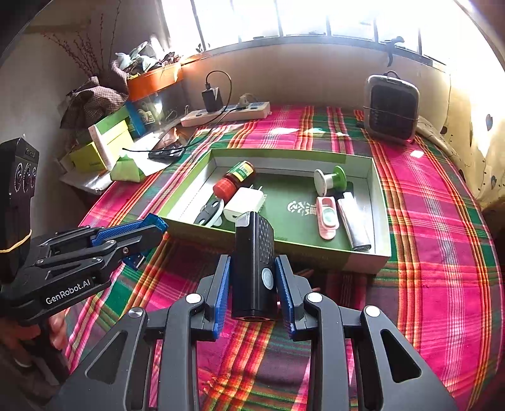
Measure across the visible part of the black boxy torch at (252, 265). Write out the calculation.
Real size: about 2.6 cm
Opposite edges: (231, 266), (274, 265)
Size in the image = sqrt((274 - 231)^2 + (266 - 265)^2) = 43 px
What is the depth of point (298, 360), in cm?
11.7
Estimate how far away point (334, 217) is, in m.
0.18
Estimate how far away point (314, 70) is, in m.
0.42
